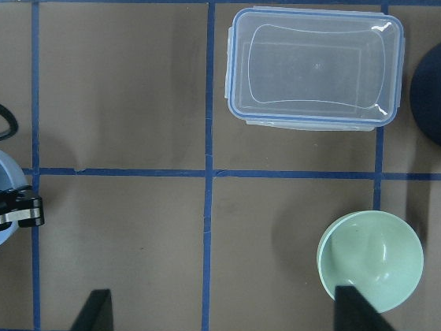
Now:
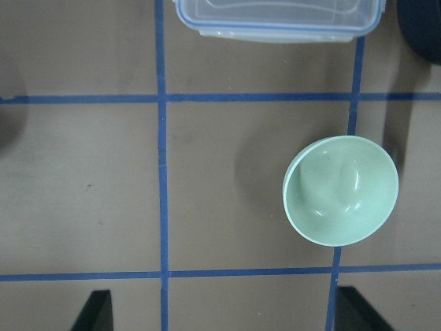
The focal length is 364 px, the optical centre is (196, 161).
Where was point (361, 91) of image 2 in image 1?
[383, 171]
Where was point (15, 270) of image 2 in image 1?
[67, 327]
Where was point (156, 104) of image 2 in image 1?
[203, 178]
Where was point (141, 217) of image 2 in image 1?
[185, 280]
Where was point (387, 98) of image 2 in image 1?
[407, 177]
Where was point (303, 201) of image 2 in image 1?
[335, 269]
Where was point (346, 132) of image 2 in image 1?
[371, 207]
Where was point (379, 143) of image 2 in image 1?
[403, 218]
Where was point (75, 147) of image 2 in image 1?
[132, 214]
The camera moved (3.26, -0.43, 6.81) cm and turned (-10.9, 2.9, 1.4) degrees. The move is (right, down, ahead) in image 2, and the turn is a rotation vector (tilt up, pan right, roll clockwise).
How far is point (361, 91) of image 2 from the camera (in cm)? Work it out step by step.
Same point in image 1: (383, 171)
Lens distortion: small
Corrected for the turn = (383, 171) rotated by (10.9, -2.9, -1.4) degrees = (362, 97)
Disparity in y = 97 - 91 = 6 px, too small to triangulate
Depth by eye: about 44.8 cm
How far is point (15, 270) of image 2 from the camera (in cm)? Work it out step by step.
Same point in image 1: (67, 327)
Lens distortion: small
Corrected for the turn = (67, 327) rotated by (10.9, -2.9, -1.4) degrees = (58, 254)
Disparity in x = 58 - 15 = 43 px
Pixels from centre = 58 - 196 = -138 px
Depth = (focal length * move right - pixels from centre * move ahead) / disparity = (364 * 3.26 - (-138) * 6.81) / 43 = (1186.64 - (-939.78)) / 43 = 2126.42 / 43 = 49.5 cm
